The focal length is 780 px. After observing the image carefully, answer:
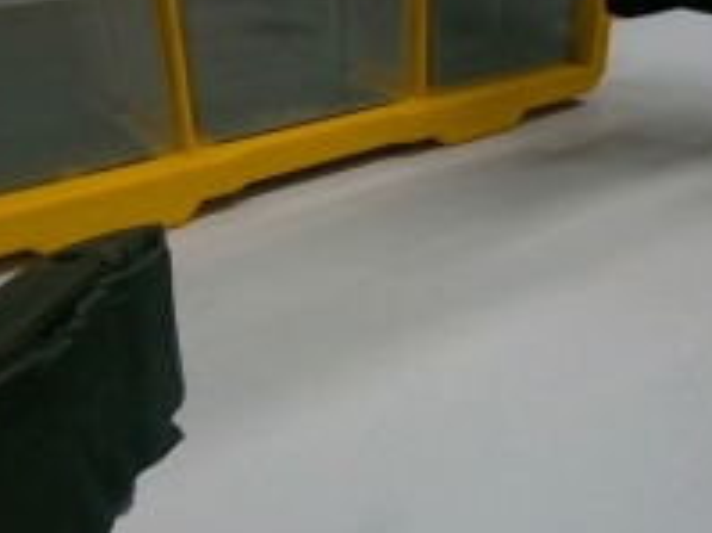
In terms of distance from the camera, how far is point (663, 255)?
29.3 cm

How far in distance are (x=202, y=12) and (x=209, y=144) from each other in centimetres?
5.4

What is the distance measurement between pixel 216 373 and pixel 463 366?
74mm

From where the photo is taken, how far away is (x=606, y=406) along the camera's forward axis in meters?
0.220

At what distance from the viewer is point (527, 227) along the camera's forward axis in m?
0.320

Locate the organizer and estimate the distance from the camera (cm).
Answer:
(173, 180), 32.0 cm

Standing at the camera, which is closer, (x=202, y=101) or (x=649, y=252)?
(x=649, y=252)

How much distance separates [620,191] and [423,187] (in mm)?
92

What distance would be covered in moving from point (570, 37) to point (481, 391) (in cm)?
28.4

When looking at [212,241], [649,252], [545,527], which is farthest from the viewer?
[212,241]

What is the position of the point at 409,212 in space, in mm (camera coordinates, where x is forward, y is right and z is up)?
(335, 24, 23)

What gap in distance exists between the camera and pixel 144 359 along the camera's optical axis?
0.091m

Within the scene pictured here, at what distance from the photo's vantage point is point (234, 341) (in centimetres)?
25.7

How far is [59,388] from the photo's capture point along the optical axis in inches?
2.98

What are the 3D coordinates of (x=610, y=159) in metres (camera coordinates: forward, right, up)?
(0.383, 0.130, 0.055)

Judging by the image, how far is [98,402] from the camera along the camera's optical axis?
8.2cm

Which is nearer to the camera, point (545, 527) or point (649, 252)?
point (545, 527)

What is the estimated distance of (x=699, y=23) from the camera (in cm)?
66.0
